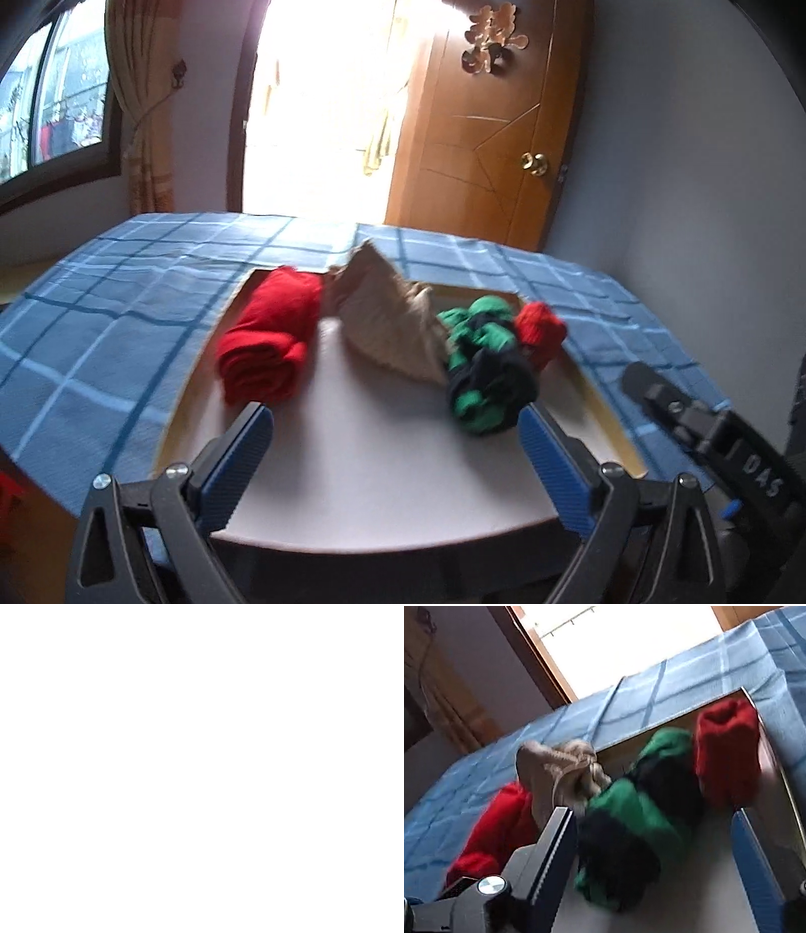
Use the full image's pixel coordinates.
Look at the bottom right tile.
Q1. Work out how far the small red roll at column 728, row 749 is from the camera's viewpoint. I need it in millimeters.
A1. 214 millimeters.

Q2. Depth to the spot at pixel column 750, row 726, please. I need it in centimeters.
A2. 21.2 centimeters.

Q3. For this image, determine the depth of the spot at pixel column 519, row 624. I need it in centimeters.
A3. 134.9 centimeters.

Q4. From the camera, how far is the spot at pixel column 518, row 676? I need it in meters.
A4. 1.401 meters.

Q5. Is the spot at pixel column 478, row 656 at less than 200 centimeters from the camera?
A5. Yep.

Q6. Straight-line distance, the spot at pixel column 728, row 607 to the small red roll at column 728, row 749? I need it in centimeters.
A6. 131.7 centimeters.

